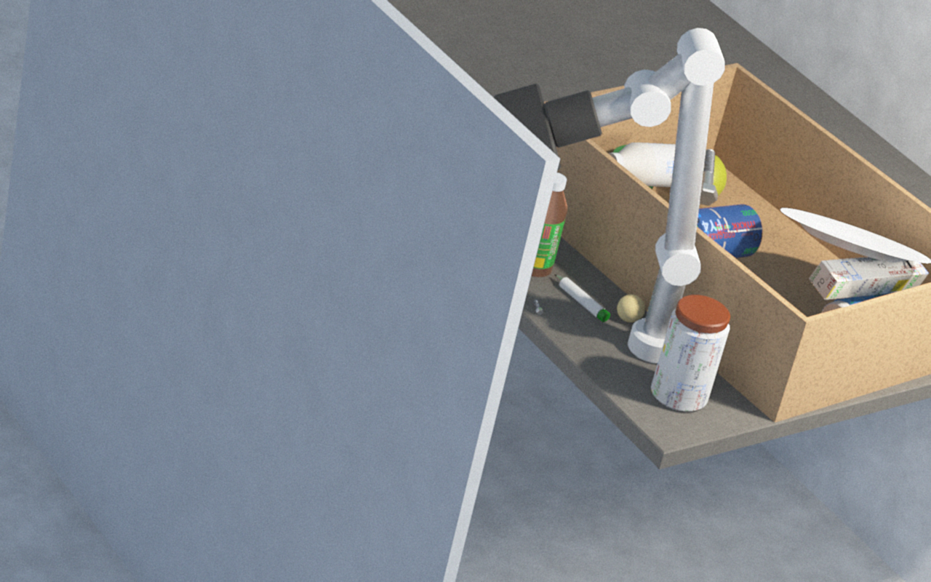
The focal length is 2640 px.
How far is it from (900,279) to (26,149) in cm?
141.0

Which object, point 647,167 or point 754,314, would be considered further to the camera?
point 647,167

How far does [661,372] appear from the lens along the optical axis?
11.873 ft

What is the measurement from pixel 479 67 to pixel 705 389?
93.7 cm

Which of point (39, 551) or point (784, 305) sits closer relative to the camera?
point (784, 305)

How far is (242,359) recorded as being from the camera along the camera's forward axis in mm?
3760

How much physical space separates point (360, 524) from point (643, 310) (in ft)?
1.75

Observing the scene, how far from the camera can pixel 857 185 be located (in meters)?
3.99

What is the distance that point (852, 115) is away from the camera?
14.640 ft

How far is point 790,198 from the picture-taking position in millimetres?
4112

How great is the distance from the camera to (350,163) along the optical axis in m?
3.43

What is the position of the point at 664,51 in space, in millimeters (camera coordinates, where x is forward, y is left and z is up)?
(4525, -340, 410)

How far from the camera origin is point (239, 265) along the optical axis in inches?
146.46

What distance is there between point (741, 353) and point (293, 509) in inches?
26.13

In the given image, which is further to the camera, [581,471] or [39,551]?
[581,471]

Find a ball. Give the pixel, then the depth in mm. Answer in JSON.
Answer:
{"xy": [630, 308], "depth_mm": 3769}

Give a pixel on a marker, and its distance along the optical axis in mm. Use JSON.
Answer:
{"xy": [583, 298], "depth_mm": 3798}

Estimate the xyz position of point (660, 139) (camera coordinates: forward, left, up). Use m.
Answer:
(4.136, -0.304, 0.237)

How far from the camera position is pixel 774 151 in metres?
4.12
